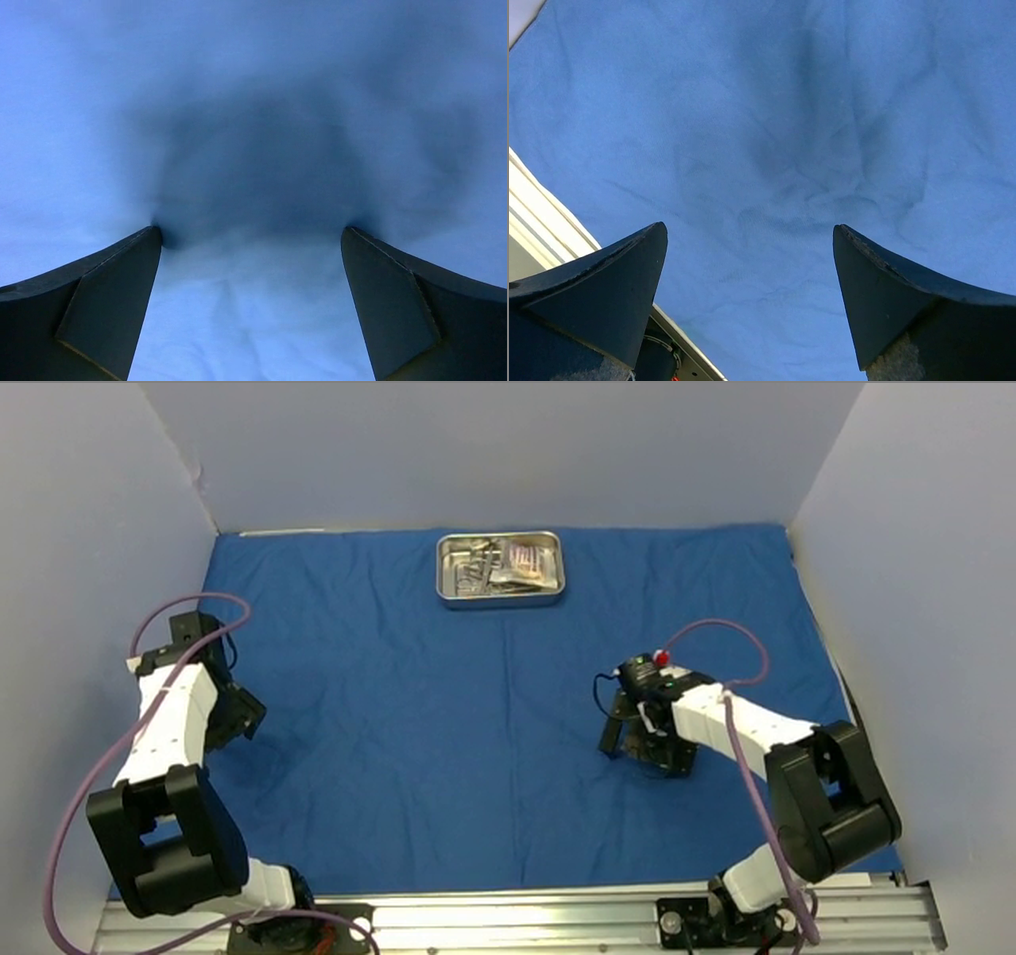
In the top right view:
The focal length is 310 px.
the pale edge strip at (540, 215) separation from fingertips (centimeters) = 25.0
